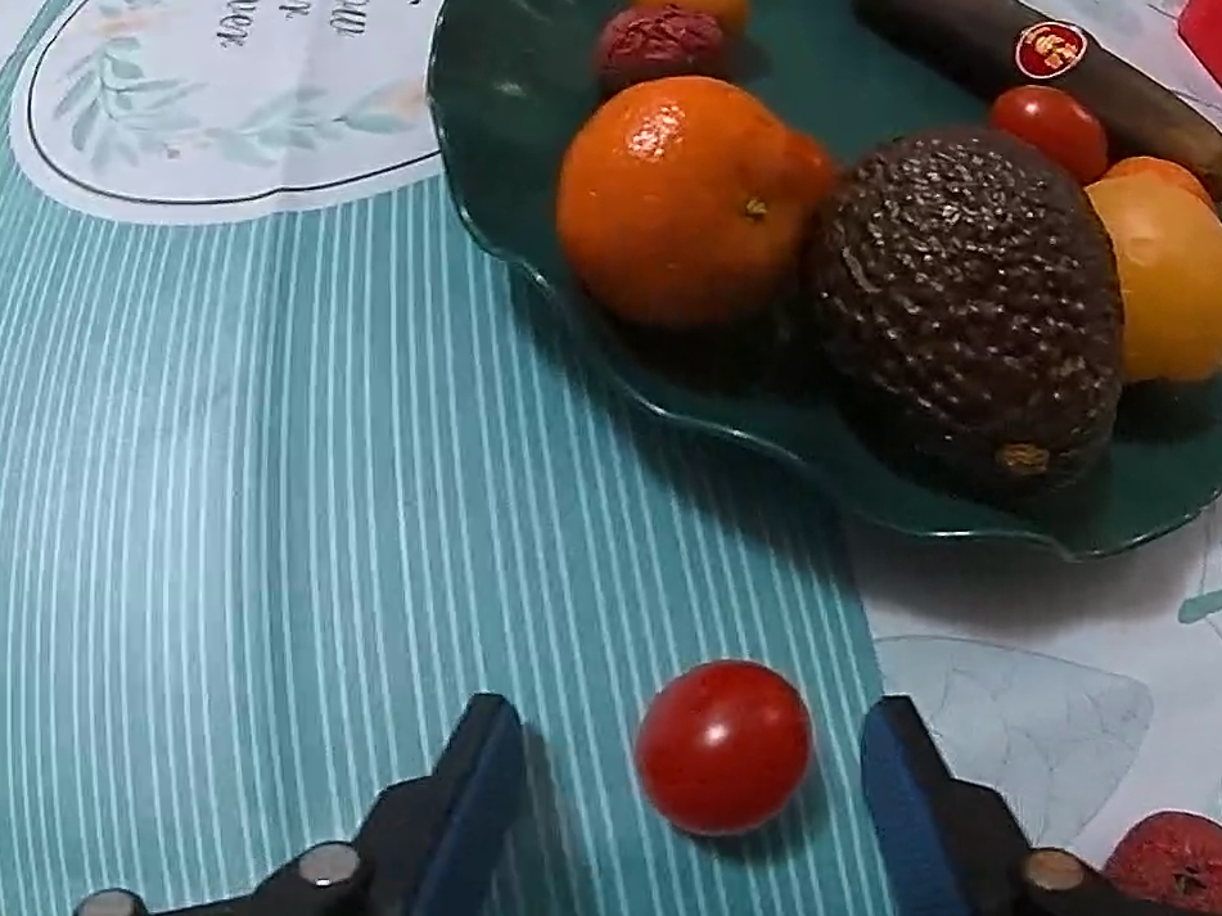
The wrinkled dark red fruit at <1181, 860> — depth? 121 mm
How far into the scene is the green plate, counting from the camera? 163 mm
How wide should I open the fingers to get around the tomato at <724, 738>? 26 mm
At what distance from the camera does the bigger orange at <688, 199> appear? 116 mm
